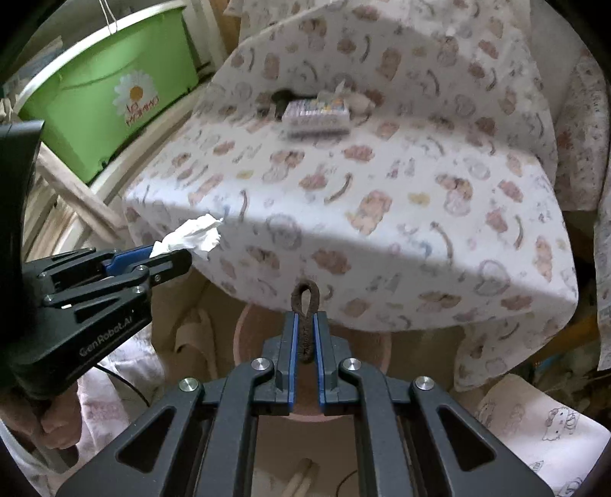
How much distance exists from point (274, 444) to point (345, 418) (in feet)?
0.598

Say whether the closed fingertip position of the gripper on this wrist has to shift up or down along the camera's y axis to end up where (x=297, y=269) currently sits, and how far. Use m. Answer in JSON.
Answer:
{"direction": "up", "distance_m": 0.025}

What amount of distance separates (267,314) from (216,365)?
0.273 meters

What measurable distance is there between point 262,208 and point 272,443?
539mm

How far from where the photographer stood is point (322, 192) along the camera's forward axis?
193mm

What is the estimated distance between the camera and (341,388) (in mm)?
69

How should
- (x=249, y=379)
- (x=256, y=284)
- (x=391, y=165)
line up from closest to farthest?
(x=249, y=379) < (x=391, y=165) < (x=256, y=284)

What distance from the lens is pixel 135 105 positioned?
0.313m

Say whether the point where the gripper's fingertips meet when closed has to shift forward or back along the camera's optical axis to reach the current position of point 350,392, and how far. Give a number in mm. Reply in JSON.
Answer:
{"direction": "back", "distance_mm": 62}

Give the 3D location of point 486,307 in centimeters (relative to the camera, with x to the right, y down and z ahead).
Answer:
(15.8, 4.4, 15.7)

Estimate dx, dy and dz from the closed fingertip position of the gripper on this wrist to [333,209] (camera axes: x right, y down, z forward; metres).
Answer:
(0.021, -0.074, 0.052)

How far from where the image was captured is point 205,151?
27.3cm

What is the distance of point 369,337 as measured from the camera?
397mm

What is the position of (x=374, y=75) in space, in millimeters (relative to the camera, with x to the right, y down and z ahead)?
(91, -238, 229)

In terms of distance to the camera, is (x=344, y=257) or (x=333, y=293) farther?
(x=333, y=293)

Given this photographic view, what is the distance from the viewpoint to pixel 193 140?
30.3 centimetres

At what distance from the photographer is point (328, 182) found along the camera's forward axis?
0.199 m

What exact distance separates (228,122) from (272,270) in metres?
0.250

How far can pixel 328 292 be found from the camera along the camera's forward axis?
23.3cm

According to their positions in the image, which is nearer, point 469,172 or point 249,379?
point 249,379

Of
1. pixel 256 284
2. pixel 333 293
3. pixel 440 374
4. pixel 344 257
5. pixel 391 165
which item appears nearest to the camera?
pixel 344 257

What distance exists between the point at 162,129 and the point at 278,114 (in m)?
0.283

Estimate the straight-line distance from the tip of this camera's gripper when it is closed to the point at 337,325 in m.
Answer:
0.177

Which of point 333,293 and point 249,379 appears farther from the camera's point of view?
point 333,293

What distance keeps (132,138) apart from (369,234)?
0.504 m

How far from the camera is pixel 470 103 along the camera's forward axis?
0.197 meters

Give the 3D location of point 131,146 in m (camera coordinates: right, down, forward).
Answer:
(-0.350, -0.224, 0.337)
